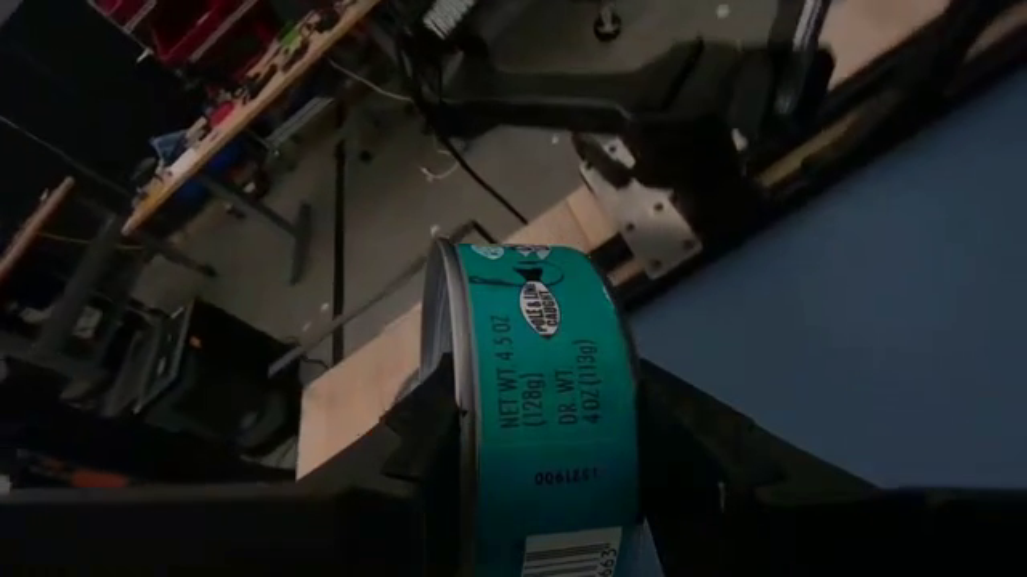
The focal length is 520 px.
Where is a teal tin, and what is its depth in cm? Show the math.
Pixel: (522, 318)
Edges: (466, 410), (634, 404)
Apparent span = sqrt((634 - 466)**2 + (410 - 404)**2) = 168 px
True span ~ 2.9 cm
Depth = focal length * true span / apparent span = 520 * 2.9 / 168 = 9.0 cm
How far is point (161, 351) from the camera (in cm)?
195.5
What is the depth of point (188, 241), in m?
4.035
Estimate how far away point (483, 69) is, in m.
0.491
